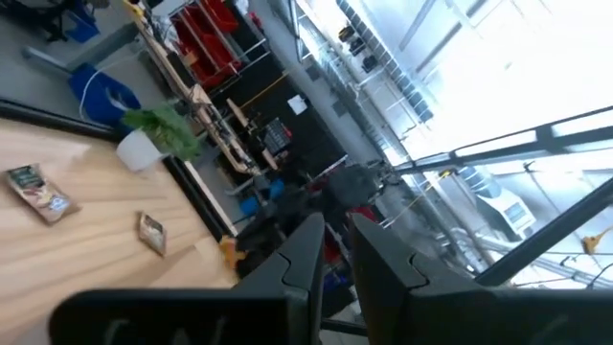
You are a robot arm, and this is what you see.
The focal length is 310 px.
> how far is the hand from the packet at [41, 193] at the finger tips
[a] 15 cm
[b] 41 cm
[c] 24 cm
b
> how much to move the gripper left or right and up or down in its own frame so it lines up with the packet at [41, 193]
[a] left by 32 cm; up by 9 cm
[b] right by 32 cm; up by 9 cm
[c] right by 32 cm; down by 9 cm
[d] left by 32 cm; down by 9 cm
d
